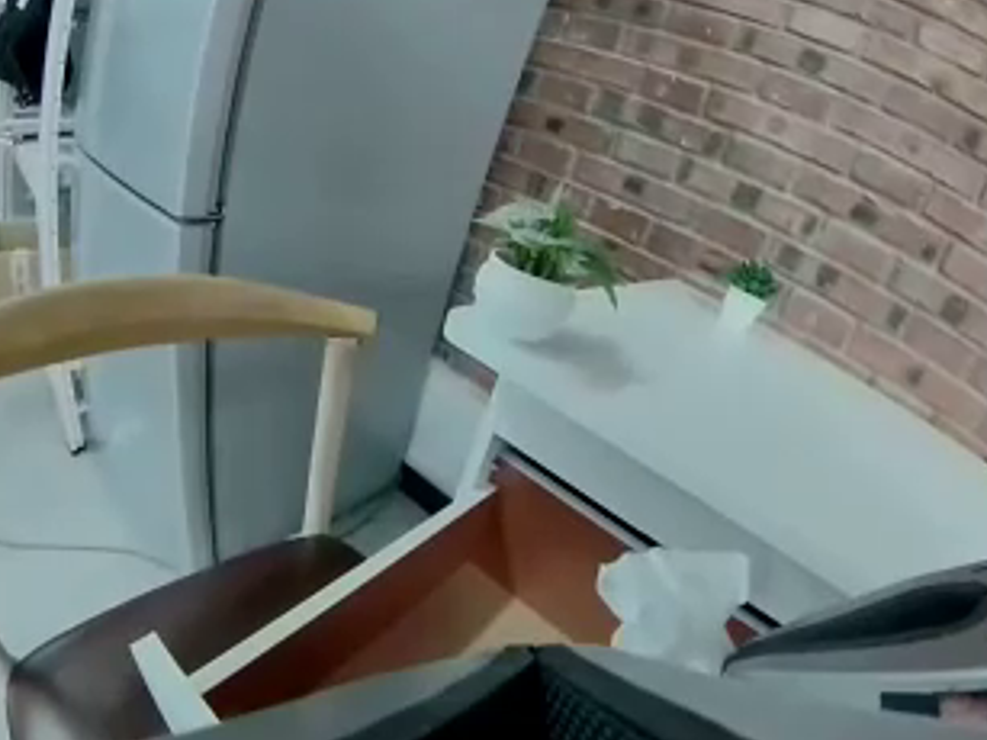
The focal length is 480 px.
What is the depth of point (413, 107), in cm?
61.6
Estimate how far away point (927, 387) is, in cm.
63.3
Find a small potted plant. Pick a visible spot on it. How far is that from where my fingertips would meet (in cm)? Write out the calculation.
Where the fingertips would meet: pixel (560, 636), depth ≈ 11.0 cm
Small potted plant: pixel (544, 259), depth ≈ 25.6 cm
Forward = object depth - fingertip depth = 25.6 - 11.0 = 14.6 cm
Right of the fingertips ≈ 0.2 cm
Down from the fingertips ≈ -13.7 cm
Straight-line distance = √(forward² + right² + down²) = √(14.6² + 0.2² + (-13.7)²) = 20.0 cm
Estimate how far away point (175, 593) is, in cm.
37.6
